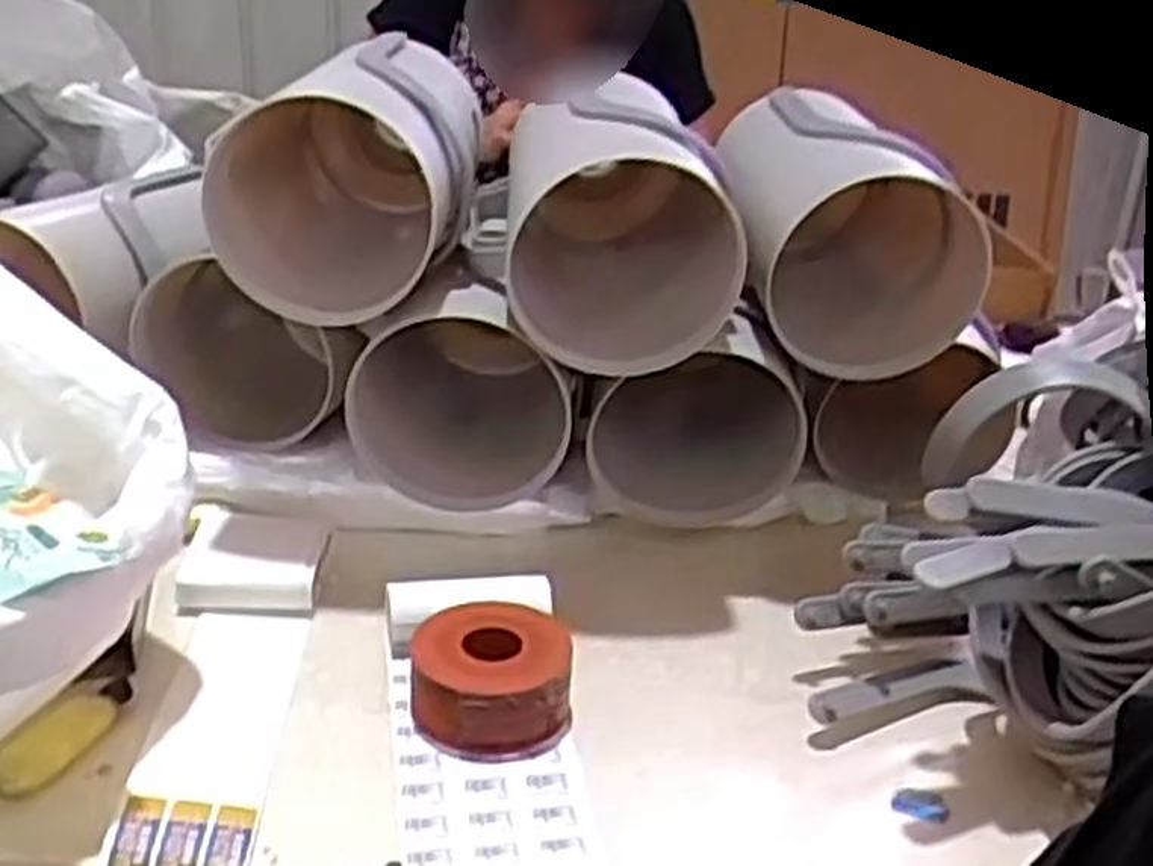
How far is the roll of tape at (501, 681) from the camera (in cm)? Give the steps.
Edges: (409, 679), (572, 679)
Real size ≈ 10.3 cm
Apparent size = 572 - 409 = 163 px
Focal length ≈ 1200 px
Distance = focal length * real size / apparent size = 1200 * 10.3 / 163 = 75.8 cm
